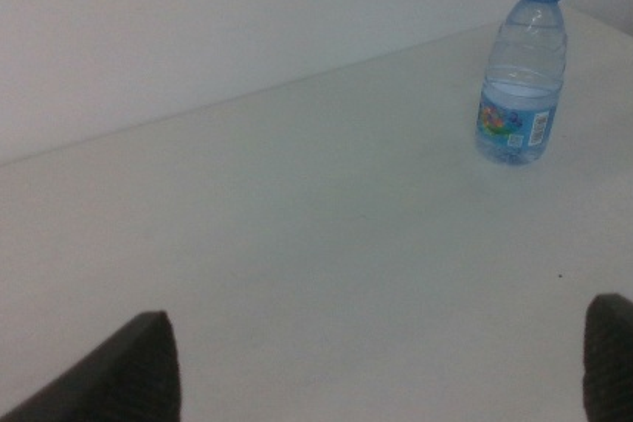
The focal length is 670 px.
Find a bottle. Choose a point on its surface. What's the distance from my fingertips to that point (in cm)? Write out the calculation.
Where the fingertips would meet: pixel (387, 354), depth: about 11.9 cm
Bottle: pixel (526, 70), depth: about 53.1 cm
Forward = object depth - fingertip depth = 53.1 - 11.9 = 41.2 cm
Right of the fingertips: about 12.3 cm
Down from the fingertips: about -11.8 cm
Total distance = sqrt(forward^2 + right^2 + down^2) = sqrt(41.2^2 + 12.3^2 + (-11.8)^2) = 44.6 cm
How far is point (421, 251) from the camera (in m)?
0.521
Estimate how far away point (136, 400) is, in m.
0.098
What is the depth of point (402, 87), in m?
0.732
